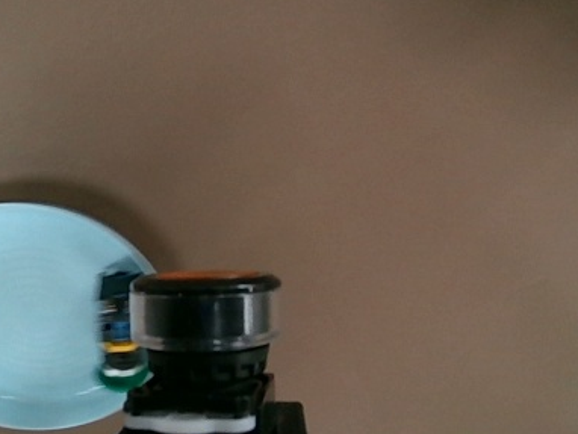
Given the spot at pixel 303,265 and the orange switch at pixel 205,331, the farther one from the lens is the spot at pixel 303,265.
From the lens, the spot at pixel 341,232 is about 16.0 inches away.
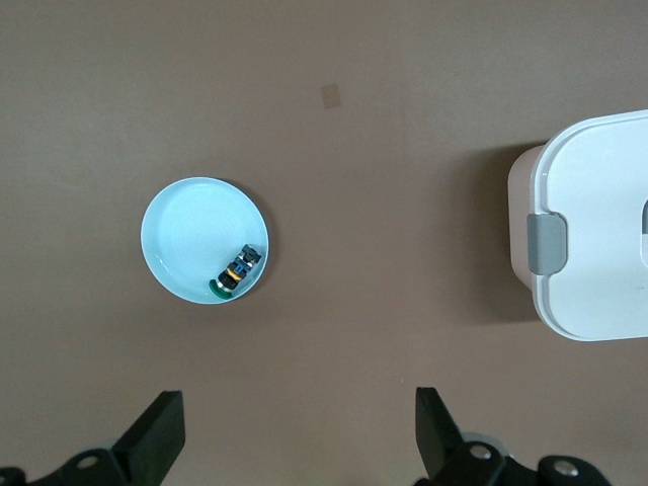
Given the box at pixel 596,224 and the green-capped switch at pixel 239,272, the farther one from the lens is the green-capped switch.
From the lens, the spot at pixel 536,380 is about 23.5 inches away.
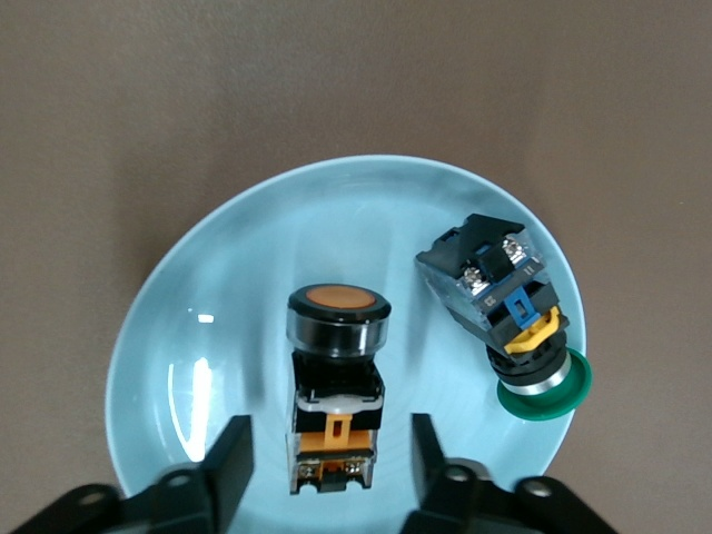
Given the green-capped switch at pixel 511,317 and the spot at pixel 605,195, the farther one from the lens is the spot at pixel 605,195.
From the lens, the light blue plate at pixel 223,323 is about 6.2 inches away.
